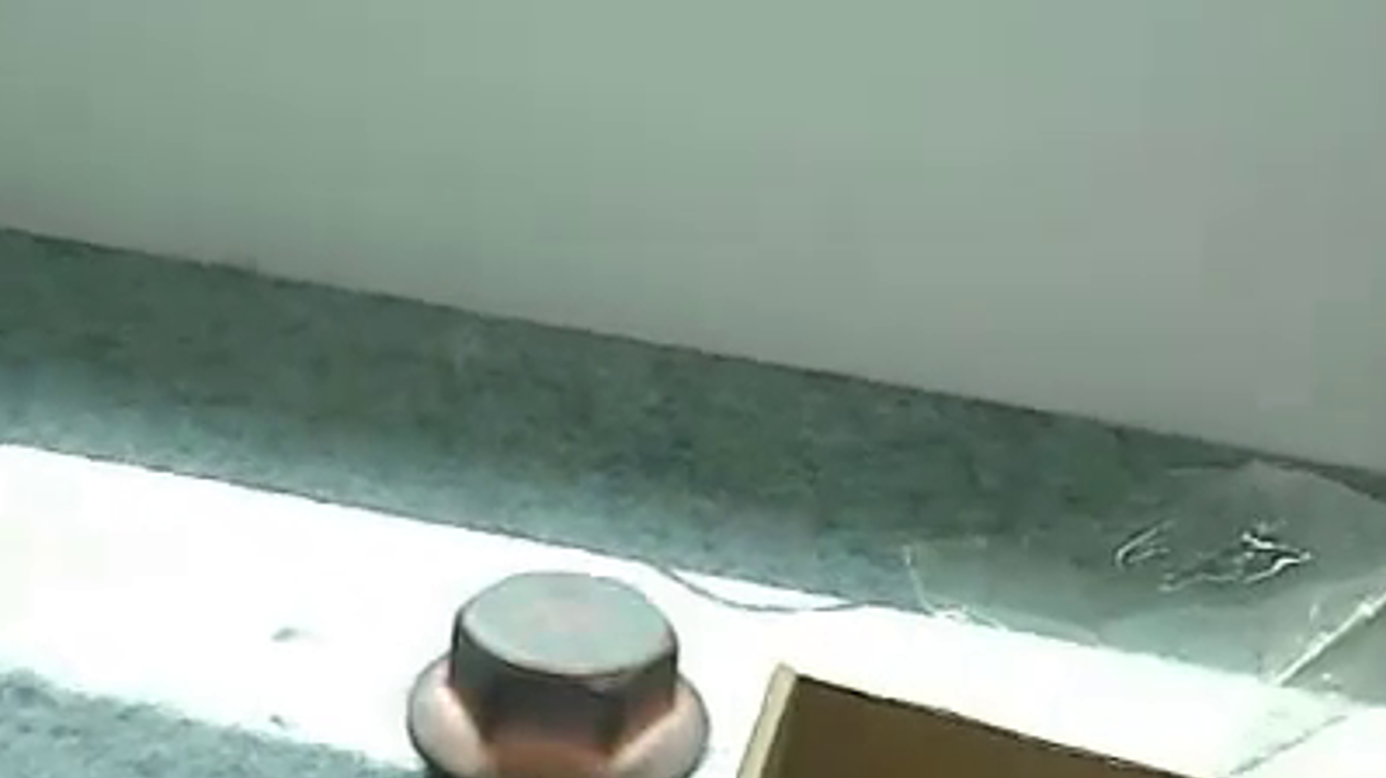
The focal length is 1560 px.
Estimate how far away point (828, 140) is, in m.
0.48
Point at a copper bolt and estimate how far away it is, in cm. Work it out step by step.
Pixel: (557, 710)
Edges: (410, 728), (676, 662)
Span in the image = √((676 − 410)² + (728 − 662)²) = 274 px
Physical span ≈ 1.9 cm
Depth = focal length × physical span ÷ span in the image = 1560 × 1.9 ÷ 274 = 10.8 cm
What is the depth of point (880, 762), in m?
0.34
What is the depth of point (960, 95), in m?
0.47
